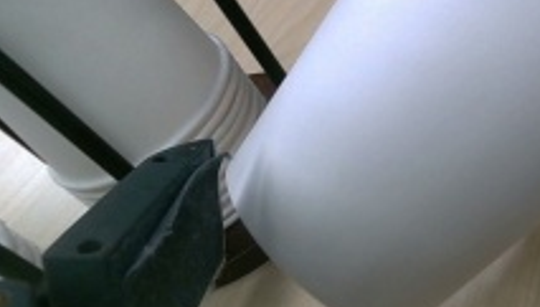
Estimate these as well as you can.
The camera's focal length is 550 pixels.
Q: Which is farther from the spot the photo was taken from, pixel column 41, row 216 or pixel column 439, row 102?
(A) pixel column 439, row 102
(B) pixel column 41, row 216
A: B
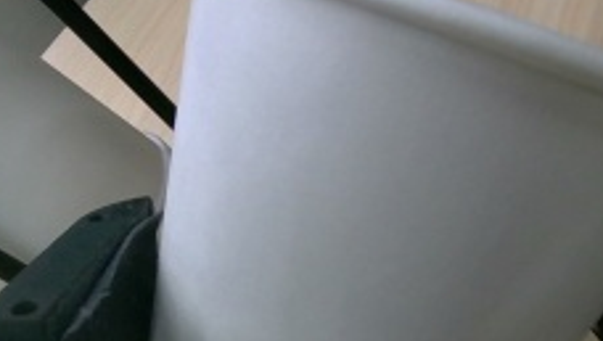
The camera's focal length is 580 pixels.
Q: Which is farther from the spot the photo was taken from, pixel column 48, row 194 or pixel column 559, row 83?
(A) pixel column 48, row 194
(B) pixel column 559, row 83
A: A
